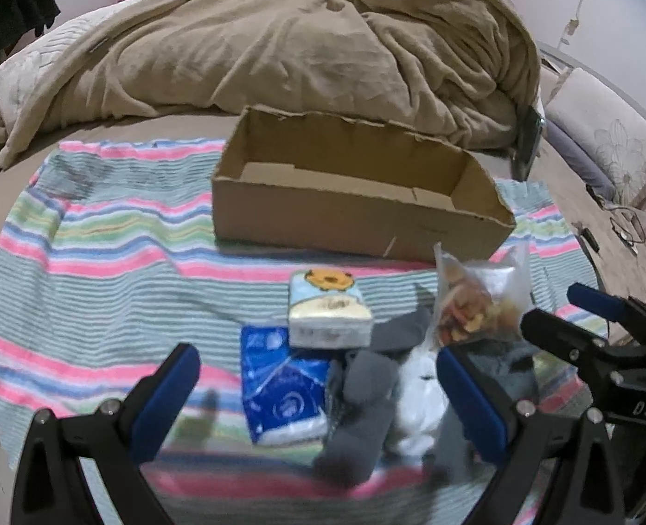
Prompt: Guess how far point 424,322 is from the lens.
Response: about 17 cm

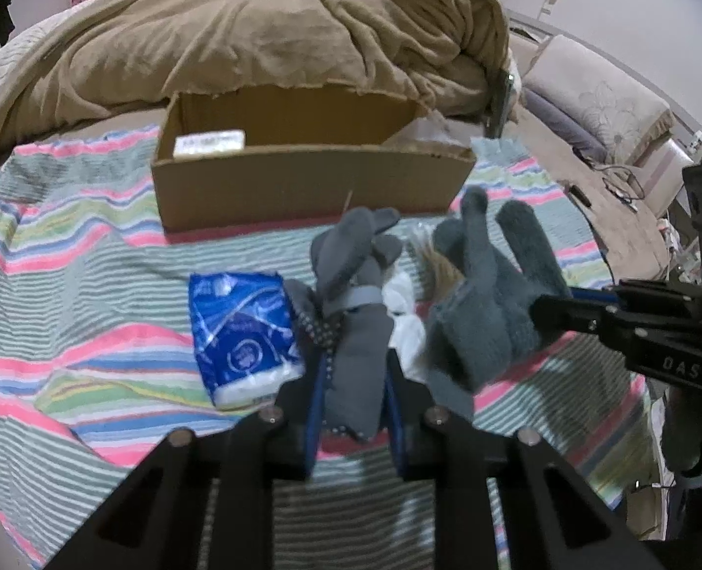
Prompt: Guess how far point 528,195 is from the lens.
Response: about 37 cm

